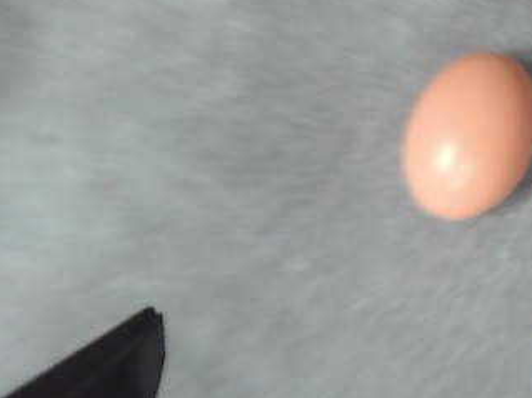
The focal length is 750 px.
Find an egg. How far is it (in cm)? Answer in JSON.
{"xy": [471, 135], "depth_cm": 24.3}
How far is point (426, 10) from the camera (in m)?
0.30
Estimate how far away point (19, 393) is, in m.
0.09
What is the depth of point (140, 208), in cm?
32.4
